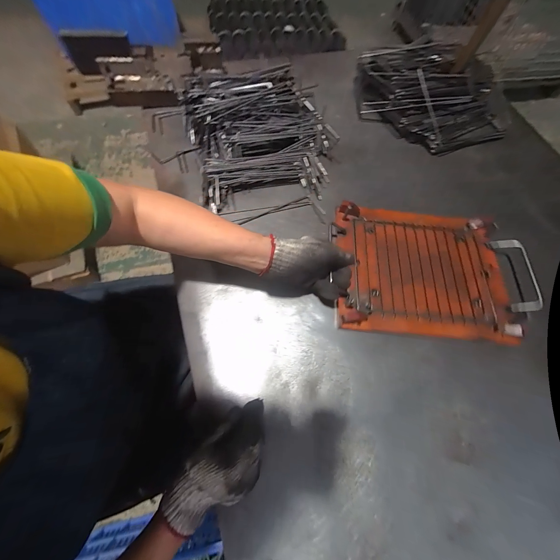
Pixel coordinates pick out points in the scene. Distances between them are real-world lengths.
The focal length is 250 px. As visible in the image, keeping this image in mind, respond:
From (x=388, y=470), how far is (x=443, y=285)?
31.3 cm

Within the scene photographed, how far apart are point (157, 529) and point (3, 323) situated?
0.270 meters

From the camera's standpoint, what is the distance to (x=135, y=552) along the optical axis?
265 mm

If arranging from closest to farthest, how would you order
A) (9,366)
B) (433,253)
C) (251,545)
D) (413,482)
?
(9,366), (251,545), (413,482), (433,253)

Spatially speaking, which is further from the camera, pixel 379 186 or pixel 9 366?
pixel 379 186

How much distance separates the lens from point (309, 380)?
382 mm

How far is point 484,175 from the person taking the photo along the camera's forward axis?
58.4 cm

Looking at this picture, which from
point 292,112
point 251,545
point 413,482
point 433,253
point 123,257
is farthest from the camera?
point 123,257

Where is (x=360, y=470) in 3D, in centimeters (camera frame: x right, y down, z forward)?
(11.1, 26.2, 34.1)

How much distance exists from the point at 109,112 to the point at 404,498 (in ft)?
7.215

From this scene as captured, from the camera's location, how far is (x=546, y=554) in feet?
1.057

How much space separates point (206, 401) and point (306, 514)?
19.5 cm

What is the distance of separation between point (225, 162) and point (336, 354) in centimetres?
41.4

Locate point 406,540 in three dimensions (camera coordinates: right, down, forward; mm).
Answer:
(161, 333, 317)

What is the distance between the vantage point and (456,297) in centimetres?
44.2

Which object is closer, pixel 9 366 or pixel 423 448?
pixel 9 366

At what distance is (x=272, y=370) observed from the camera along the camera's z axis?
38.3 centimetres

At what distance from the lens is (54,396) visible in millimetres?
211

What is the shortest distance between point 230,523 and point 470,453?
1.131 ft

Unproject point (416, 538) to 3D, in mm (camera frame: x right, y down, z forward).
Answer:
(176, 332, 319)

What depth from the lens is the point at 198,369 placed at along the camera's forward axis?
14.98 inches

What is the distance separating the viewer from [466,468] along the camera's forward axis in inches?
13.73

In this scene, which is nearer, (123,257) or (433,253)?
(433,253)
